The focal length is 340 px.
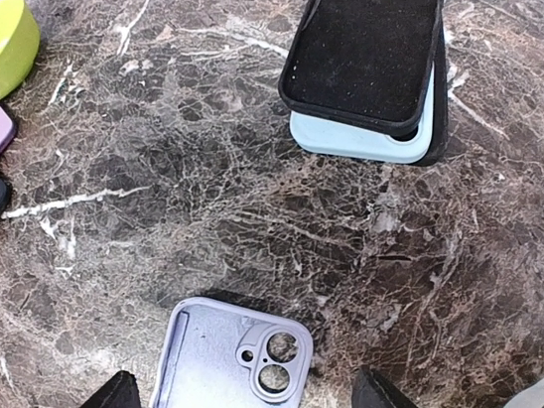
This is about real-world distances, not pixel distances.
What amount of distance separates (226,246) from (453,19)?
8.51 inches

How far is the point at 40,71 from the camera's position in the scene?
24.1 cm

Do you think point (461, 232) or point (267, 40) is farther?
point (267, 40)

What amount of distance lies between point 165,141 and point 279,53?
9.2 cm

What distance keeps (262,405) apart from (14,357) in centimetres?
19.1

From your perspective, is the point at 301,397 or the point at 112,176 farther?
the point at 112,176

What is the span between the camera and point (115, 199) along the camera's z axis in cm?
19.8

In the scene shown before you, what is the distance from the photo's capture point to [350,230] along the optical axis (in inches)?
6.84

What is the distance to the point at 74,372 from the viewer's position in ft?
0.580

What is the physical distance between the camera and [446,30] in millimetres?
192

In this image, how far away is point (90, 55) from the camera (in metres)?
0.232

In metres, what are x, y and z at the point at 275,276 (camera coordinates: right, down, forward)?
(0.002, 0.038, 0.174)

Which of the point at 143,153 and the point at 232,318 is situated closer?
the point at 232,318

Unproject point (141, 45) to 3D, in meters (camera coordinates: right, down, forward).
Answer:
(-0.096, -0.121, 0.224)

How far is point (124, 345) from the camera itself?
177 millimetres

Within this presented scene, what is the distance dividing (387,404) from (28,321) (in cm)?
23.8

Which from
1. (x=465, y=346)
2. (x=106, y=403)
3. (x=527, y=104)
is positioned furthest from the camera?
(x=527, y=104)

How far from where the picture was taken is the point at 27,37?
20.7 centimetres

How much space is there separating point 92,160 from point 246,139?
0.354 feet

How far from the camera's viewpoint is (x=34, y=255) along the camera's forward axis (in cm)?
20.0

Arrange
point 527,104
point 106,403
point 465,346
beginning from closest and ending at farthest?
point 106,403
point 465,346
point 527,104

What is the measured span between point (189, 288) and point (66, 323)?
9.5 centimetres

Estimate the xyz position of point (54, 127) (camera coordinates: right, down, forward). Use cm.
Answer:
(-16.7, -6.1, 22.2)
